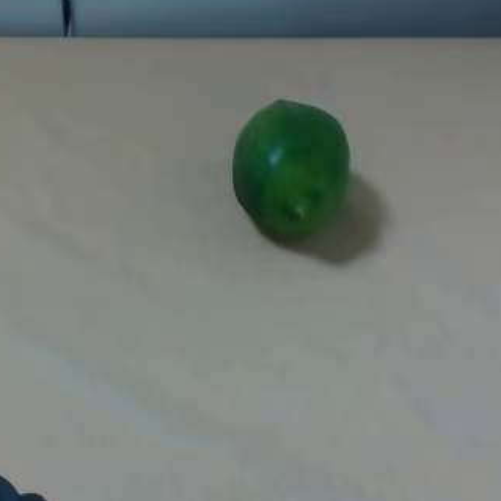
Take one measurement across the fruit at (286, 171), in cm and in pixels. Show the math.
Physical span ≈ 6.3 cm
Opposite edges: (233, 158), (347, 186)
Span in the image = √((347 - 233)² + (186 - 158)²) = 117 px
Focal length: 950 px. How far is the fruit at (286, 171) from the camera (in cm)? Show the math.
Depth = focal length · physical span / span in the image = 950 · 6.3 / 117 = 51.2 cm
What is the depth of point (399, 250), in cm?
54.2
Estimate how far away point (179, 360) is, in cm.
48.6
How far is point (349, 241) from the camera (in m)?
0.545
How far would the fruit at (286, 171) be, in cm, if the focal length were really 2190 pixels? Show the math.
Depth = focal length · physical span / span in the image = 2190 · 6.3 / 117 = 117.9 cm
